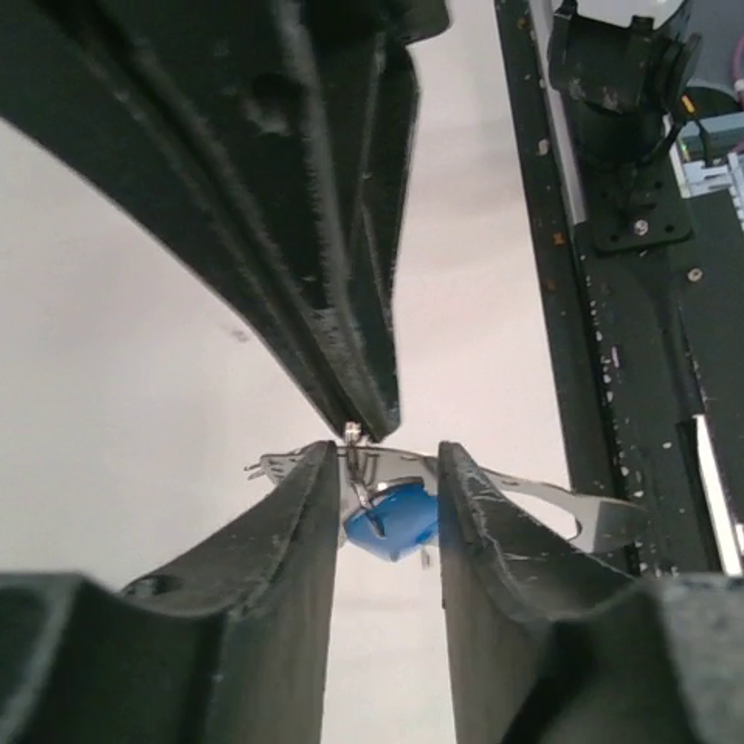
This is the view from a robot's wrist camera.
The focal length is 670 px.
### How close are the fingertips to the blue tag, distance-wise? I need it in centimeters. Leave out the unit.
1.6

